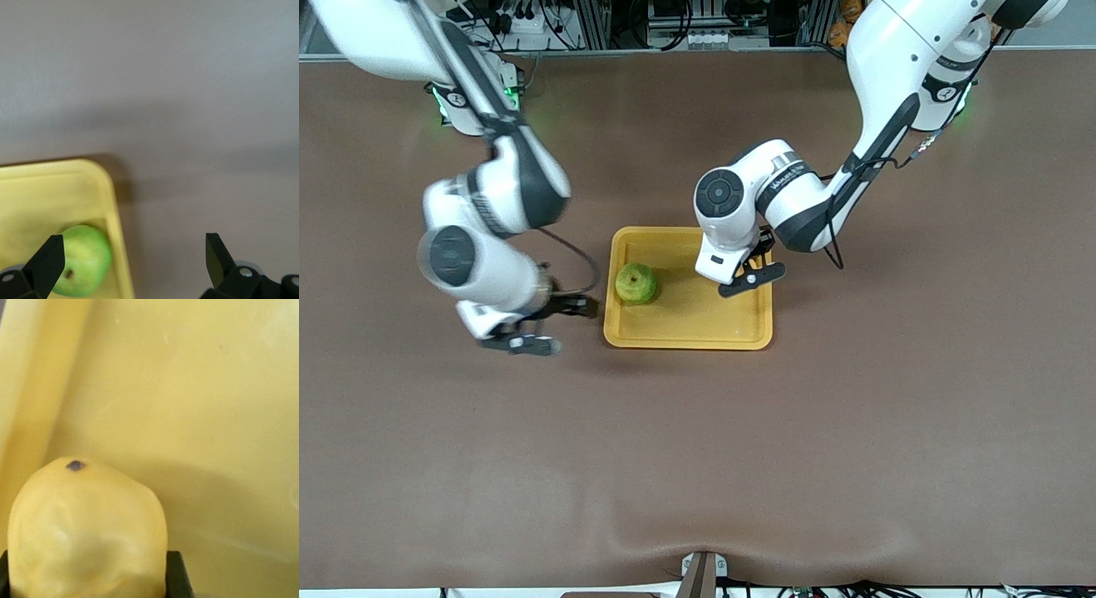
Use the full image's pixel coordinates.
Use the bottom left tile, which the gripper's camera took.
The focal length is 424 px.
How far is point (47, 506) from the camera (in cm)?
13.1
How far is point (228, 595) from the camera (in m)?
0.20
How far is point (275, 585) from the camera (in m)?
0.20
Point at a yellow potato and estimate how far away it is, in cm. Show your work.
Location: (84, 557)
Edge pixels: (9, 572), (165, 572)
Span in pixels = 165 - 9 = 156 px
Real span ≈ 5.0 cm
Distance from the camera = focal length * real span / span in pixels = 424 * 5.0 / 156 = 13.6 cm
